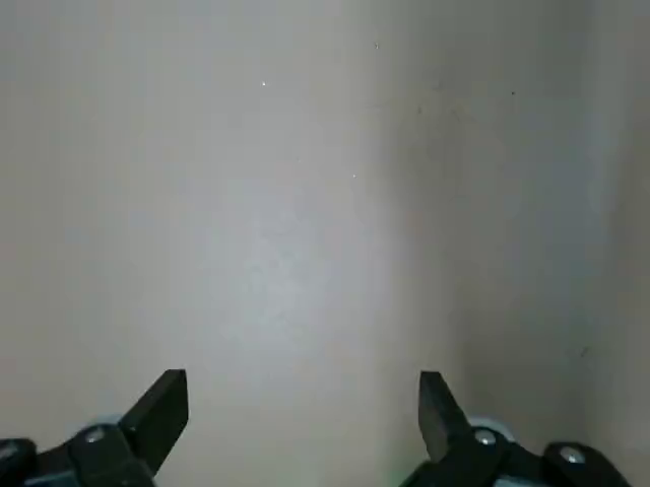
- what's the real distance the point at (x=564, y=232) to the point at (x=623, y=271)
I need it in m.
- I'd say 0.106 meters.
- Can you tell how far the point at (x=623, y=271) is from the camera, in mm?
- It's 564 millimeters away.
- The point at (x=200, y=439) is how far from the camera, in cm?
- I'd estimate 64.9 centimeters.
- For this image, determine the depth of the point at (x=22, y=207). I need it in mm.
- Roughly 583 millimeters from the viewpoint.
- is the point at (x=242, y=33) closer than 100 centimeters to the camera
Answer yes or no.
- Yes.
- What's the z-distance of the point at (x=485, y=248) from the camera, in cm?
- Close to 56.6 centimeters.
